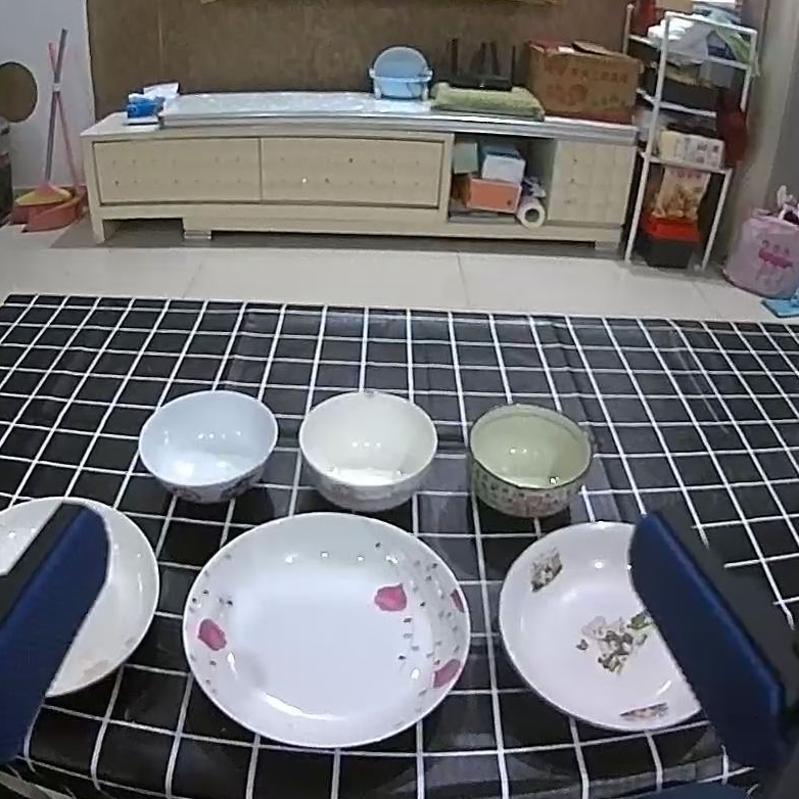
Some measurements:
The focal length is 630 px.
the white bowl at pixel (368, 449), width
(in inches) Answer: ~4.2 inches
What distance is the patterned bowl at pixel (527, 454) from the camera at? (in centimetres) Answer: ~51.5 centimetres
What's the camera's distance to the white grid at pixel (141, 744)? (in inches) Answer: ~12.2 inches
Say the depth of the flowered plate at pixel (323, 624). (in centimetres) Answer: ~39.8 centimetres
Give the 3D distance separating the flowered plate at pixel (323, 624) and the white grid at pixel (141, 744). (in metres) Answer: ~0.152 metres
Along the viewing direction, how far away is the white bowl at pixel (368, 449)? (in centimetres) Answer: ~53.0 centimetres
